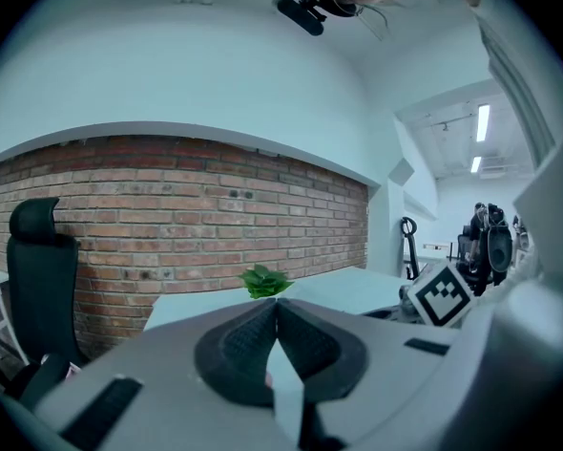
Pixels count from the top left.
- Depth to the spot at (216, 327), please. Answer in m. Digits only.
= 0.062
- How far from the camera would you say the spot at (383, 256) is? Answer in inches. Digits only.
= 40.7
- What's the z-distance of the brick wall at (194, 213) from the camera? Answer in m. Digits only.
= 0.537
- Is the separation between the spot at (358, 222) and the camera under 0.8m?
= Nope
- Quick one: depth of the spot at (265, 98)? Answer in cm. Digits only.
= 54.5
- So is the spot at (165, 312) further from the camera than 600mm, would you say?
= Nope
